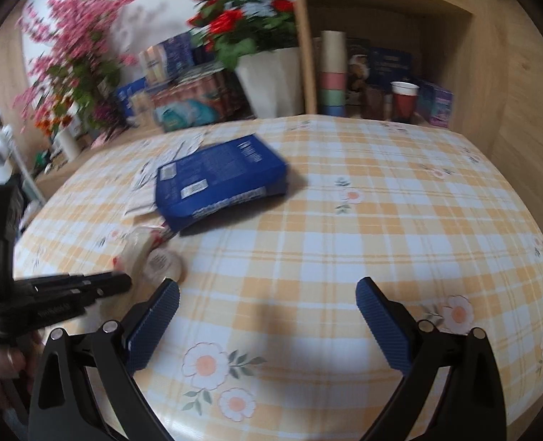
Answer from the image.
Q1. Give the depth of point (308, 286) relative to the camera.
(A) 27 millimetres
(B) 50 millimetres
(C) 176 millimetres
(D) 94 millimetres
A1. (C)

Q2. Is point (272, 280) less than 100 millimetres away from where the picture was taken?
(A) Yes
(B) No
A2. (B)

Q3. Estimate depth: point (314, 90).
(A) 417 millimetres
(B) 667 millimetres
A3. (A)

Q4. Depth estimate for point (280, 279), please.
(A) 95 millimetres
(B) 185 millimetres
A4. (B)

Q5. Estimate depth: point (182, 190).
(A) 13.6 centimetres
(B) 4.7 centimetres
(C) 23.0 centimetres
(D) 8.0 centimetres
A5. (C)

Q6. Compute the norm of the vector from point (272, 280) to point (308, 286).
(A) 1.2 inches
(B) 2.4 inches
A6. (A)

